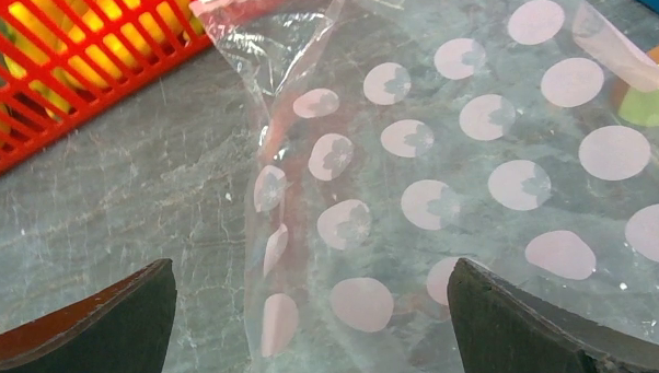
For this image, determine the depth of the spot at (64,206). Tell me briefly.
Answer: 34.7 centimeters, roughly.
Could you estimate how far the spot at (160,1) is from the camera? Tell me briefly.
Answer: About 32.5 centimeters.
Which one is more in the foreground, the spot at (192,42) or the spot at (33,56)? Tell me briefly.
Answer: the spot at (33,56)
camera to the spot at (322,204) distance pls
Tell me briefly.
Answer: Estimated at 22.4 centimeters.
